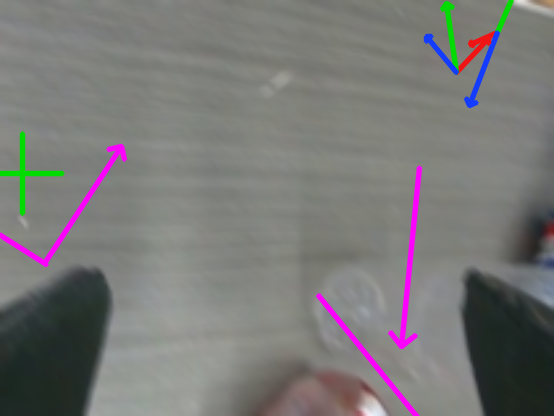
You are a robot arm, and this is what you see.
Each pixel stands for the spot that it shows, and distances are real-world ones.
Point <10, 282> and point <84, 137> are 3.0 in apart.
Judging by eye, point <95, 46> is 12.1 in from the camera.
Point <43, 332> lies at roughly 4.5 in from the camera.
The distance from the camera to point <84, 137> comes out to 11.9 in.
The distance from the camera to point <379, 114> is 15.5 in.
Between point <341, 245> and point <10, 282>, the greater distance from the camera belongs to point <341, 245>.
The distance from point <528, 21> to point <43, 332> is 18.3 in.
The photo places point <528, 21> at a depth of 18.6 in.
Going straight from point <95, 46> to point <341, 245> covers 7.1 in.
